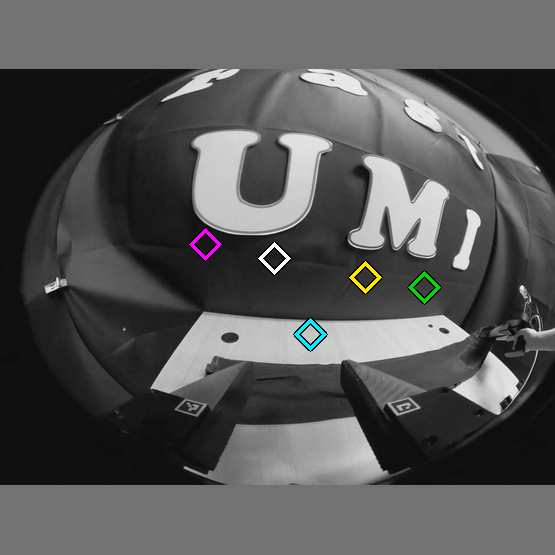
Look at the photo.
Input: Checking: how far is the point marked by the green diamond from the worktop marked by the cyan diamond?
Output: about 44.3 cm
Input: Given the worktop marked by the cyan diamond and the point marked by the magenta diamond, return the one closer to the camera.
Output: the point marked by the magenta diamond
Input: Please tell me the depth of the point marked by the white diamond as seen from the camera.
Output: about 45.7 cm
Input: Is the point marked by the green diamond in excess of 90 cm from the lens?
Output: nope
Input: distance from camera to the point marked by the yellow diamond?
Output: about 48.1 cm
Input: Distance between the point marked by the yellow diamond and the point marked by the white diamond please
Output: about 26.3 cm
